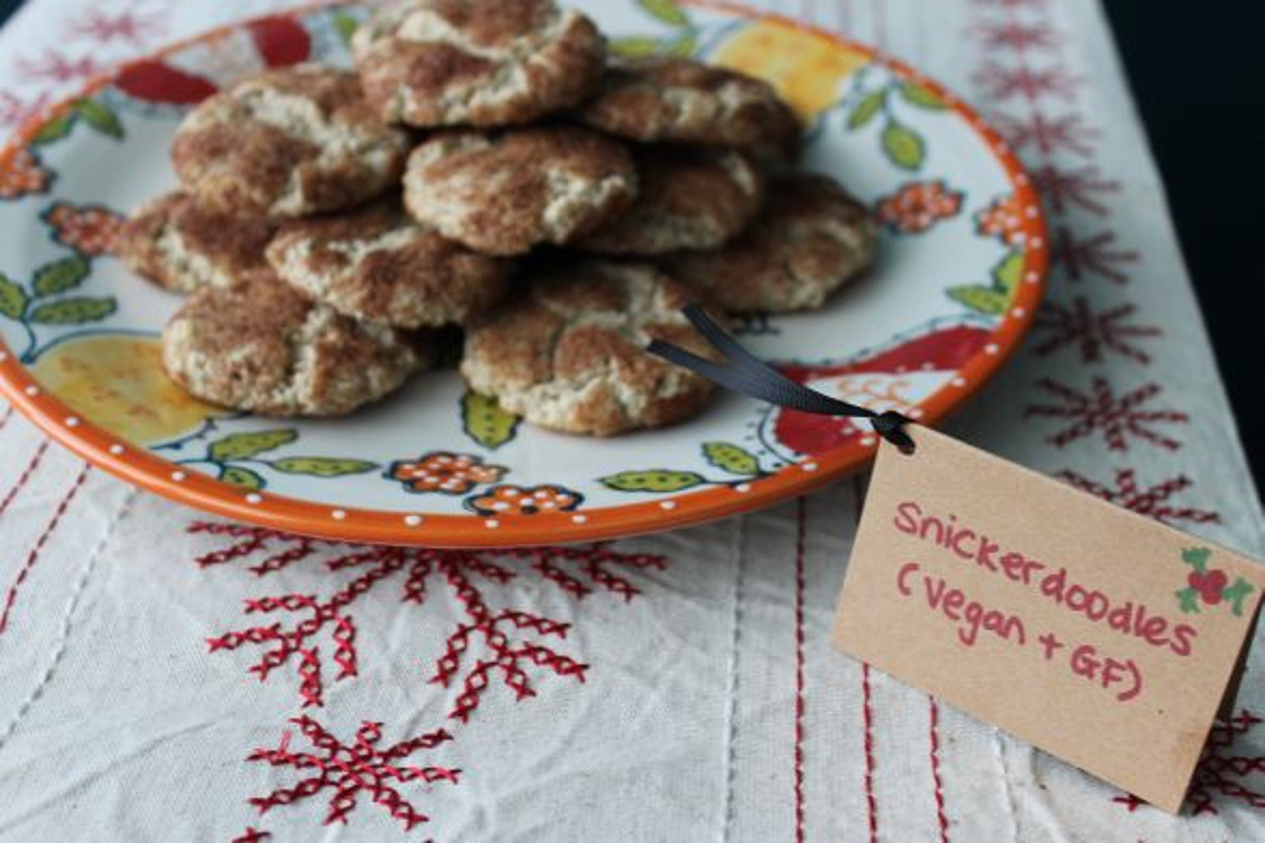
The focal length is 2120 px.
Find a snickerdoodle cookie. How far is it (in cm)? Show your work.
Position in the image: (285, 351)
Edge pixels: (164, 338), (429, 364)
Size in pixels = √((429 - 164)² + (364 - 338)²) = 266 px
Physical size ≈ 6.6 cm
Distance from the camera = focal length × physical size / size in pixels = 2120 × 6.6 / 266 = 52.6 cm
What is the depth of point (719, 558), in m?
0.500
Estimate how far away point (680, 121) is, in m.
0.563
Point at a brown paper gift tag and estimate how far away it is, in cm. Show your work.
Position in the image: (1048, 611)
Edge pixels: (863, 517), (1220, 702)
Size in pixels = √((1220 - 863)² + (702 - 517)²) = 402 px
Physical size ≈ 8.2 cm
Distance from the camera = focal length × physical size / size in pixels = 2120 × 8.2 / 402 = 43.2 cm
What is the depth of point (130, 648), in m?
0.471
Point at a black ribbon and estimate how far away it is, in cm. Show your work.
Position in the image: (769, 379)
Edge pixels: (652, 340), (913, 441)
Size in pixels = √((913 - 652)² + (441 - 340)²) = 280 px
Physical size ≈ 6.0 cm
Distance from the camera = focal length × physical size / size in pixels = 2120 × 6.0 / 280 = 45.4 cm
